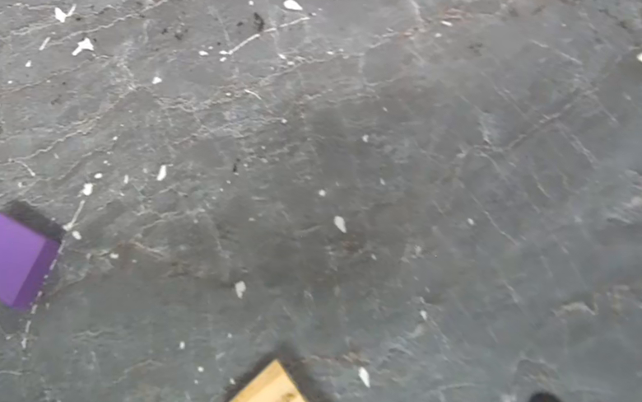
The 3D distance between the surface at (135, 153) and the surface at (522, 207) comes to 0.174 metres.
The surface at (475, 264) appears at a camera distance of 0.244 metres.
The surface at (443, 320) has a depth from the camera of 0.241 metres.
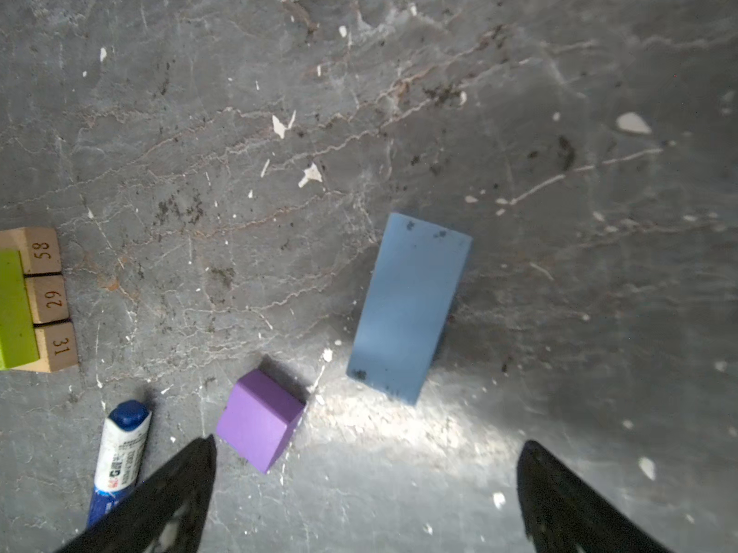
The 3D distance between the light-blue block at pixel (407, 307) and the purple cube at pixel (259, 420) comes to 0.080 metres.
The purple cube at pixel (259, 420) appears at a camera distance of 0.132 metres.
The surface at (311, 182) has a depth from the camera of 0.130 metres.
